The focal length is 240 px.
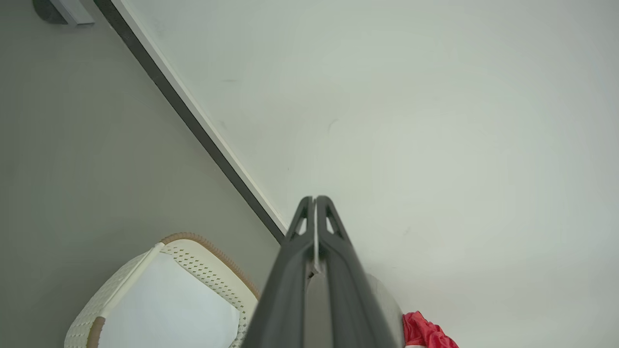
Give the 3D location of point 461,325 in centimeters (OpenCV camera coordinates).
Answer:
(64.4, 60.9, 98.2)

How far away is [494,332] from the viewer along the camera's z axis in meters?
0.978

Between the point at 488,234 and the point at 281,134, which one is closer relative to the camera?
the point at 281,134

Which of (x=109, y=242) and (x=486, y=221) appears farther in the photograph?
(x=486, y=221)

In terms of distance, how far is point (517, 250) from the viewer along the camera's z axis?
717 millimetres

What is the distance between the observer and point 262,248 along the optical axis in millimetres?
782

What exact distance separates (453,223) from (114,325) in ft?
2.701

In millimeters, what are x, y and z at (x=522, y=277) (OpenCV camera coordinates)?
(718, 319, 772)

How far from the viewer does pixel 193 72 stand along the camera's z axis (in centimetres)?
58.2

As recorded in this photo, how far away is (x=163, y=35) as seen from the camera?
543 mm

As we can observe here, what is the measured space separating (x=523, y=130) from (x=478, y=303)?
0.699 m

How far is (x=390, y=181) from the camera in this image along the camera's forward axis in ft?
2.173

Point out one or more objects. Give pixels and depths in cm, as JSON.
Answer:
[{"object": "basket", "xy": [194, 256], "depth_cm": 44.2}, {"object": "red clothing", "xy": [425, 334], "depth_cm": 61.7}]

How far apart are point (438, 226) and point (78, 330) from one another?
817mm

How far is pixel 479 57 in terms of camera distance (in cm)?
47.1

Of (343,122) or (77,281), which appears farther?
(343,122)

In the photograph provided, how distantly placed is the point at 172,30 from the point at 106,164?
0.341 metres

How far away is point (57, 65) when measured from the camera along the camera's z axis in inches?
16.37
